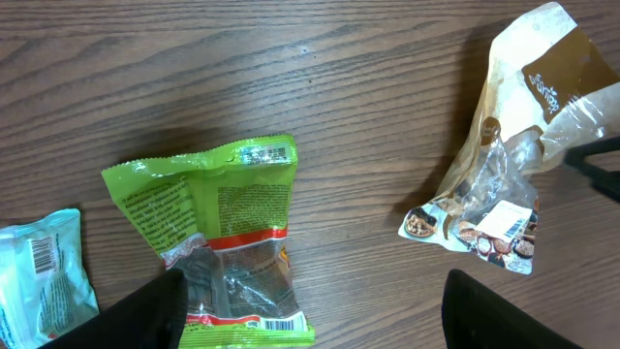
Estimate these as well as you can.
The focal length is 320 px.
How far away does the white barcode label at (x=507, y=218) sit from the point where this was shot?
Answer:
Approximately 28.4 cm.
Width of the white barcode label at (x=507, y=218) please.
Answer:
Approximately 3.7 cm.
Distance from the white barcode label at (x=507, y=218) to the green packet at (x=203, y=202)?
Answer:
Approximately 26.4 cm.
Guess how far the green packet is from the lens.
Answer:
Approximately 23.5 cm.
